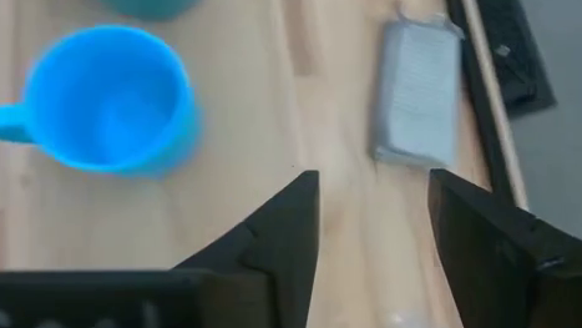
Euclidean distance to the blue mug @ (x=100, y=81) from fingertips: 22 cm
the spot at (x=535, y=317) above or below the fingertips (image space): below
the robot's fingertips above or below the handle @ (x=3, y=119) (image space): below
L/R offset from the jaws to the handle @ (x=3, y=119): left by 20 cm
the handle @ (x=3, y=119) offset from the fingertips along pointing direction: 11 cm
